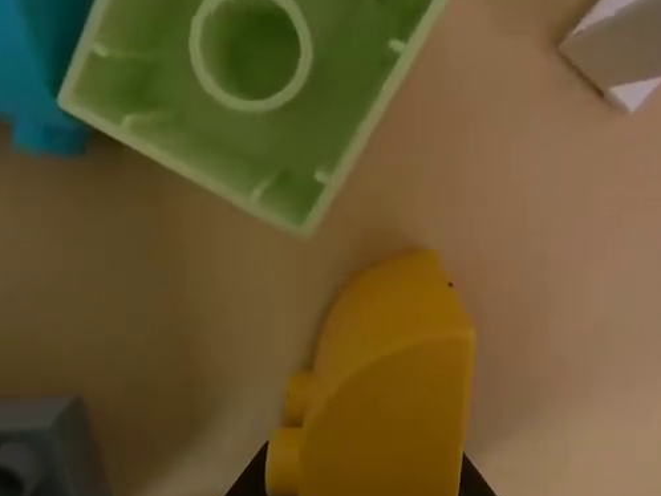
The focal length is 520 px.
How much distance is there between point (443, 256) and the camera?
8.7 centimetres

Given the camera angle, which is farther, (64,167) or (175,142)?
(64,167)

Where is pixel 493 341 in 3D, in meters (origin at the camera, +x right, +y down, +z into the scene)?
(0.029, 0.017, 0.090)

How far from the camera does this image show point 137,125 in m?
0.06

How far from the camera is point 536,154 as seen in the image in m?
0.08

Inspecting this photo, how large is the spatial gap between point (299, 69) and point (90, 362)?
70mm

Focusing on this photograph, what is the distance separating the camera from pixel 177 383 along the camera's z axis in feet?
0.32

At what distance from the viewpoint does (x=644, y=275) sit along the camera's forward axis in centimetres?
8.5

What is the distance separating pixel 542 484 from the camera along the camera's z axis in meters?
0.10

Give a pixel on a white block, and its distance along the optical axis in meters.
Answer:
(657, 32), 0.053 meters

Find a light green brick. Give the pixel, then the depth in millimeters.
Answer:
(347, 80), 72 millimeters

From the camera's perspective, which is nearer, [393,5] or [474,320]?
[393,5]

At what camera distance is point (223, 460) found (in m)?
0.10

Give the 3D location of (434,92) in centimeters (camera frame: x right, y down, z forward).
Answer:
(1.6, -2.4, 7.9)

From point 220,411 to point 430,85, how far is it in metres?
0.07

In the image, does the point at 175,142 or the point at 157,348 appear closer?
the point at 175,142

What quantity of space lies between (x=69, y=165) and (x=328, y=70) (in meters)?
0.05

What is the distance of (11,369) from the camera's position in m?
0.10

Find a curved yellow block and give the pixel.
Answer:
[385,415]

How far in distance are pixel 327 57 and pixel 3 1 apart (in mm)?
37
